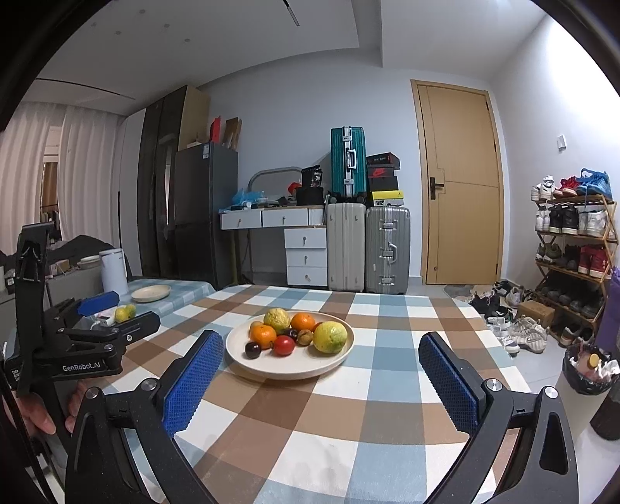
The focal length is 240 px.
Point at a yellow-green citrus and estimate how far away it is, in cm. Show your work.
Position in the image: (330, 336)
Endpoints: (312, 337), (348, 337)
Apparent size = 348 - 312 = 36 px
Physical size ≈ 5.2 cm
Distance from the camera = focal length * physical size / apparent size = 240 * 5.2 / 36 = 34.7 cm
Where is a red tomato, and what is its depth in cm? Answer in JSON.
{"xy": [284, 345], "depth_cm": 32.9}
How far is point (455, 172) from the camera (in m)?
1.99
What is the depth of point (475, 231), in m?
2.08
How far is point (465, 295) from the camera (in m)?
1.91
